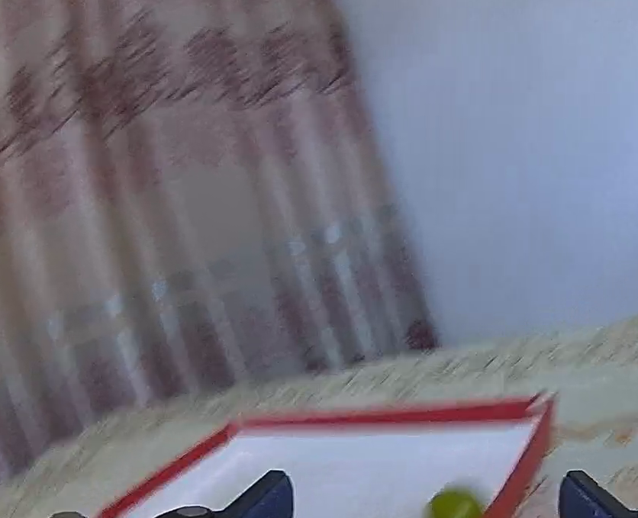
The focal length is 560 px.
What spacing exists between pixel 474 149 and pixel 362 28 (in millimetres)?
439

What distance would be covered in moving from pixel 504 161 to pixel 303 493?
0.918 m

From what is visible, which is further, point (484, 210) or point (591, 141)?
point (484, 210)

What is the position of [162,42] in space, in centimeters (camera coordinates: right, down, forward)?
(-34.7, -46.8, 114.3)

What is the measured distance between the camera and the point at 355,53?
139.5cm

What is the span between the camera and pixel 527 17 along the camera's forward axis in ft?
3.334

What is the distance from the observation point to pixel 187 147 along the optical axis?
1149mm

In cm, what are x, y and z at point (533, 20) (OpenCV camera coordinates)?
(39.7, -48.5, 100.8)

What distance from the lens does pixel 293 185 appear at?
1.351 metres

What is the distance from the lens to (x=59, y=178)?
1013 mm

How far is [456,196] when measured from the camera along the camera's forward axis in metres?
1.273

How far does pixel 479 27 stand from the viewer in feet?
3.629

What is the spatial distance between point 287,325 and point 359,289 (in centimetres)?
23.7

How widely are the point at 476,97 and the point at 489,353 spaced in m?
0.735

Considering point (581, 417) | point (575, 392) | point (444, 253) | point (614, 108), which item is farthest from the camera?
point (444, 253)

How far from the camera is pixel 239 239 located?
1.211m

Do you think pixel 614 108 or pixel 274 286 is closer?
pixel 614 108

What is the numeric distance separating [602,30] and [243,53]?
0.811m

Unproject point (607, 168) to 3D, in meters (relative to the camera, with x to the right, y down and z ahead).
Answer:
(0.530, -0.186, 0.973)

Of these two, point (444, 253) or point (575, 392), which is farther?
point (444, 253)

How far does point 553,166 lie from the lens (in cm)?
106.4

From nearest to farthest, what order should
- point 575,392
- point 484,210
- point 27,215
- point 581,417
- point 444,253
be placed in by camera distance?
point 581,417, point 575,392, point 27,215, point 484,210, point 444,253

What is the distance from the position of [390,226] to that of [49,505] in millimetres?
1069
